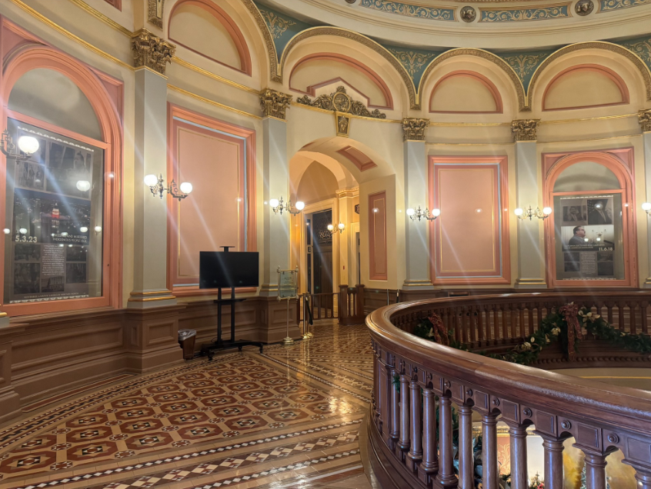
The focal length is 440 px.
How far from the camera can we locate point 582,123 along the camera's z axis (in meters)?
10.4

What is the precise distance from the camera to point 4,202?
4367 millimetres

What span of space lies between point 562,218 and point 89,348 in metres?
10.2

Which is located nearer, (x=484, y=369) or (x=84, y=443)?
(x=484, y=369)

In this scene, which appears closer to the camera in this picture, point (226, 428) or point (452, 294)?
point (226, 428)

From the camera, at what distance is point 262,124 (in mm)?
8414

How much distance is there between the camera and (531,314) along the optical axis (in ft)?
21.0

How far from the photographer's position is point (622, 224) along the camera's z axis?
10.1 meters

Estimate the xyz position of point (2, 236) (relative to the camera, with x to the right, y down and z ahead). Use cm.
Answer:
(-325, -8, 439)

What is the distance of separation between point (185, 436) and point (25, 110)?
3.92 metres

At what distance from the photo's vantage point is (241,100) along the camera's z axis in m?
8.07

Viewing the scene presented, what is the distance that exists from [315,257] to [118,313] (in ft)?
33.7

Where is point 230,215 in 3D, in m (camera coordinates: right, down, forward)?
(-1.70, -0.52, 7.79)

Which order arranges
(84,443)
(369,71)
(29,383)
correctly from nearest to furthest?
(84,443) < (29,383) < (369,71)

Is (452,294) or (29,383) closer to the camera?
(29,383)

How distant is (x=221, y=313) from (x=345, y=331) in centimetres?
333

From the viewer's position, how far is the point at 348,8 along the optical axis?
9180mm

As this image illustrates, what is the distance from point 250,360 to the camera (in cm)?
661

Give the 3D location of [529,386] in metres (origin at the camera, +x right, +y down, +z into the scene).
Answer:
(0.69, 0.48, 1.48)

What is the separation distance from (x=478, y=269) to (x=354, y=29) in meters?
6.18

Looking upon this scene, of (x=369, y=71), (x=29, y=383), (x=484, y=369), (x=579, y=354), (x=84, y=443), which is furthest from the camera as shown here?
(x=369, y=71)

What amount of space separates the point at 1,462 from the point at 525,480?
363cm

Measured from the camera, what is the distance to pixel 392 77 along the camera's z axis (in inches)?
401
